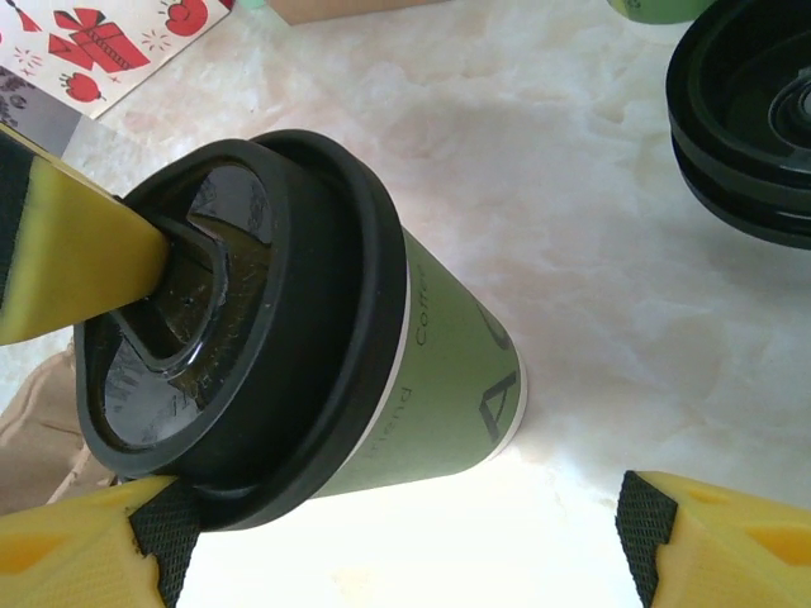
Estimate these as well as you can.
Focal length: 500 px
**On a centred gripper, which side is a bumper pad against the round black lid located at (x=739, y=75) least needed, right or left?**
Left.

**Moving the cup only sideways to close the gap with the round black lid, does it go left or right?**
Right.

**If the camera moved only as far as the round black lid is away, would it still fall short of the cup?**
No.

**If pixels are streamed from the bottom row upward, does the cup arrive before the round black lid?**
Yes.

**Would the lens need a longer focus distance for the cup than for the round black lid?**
No.

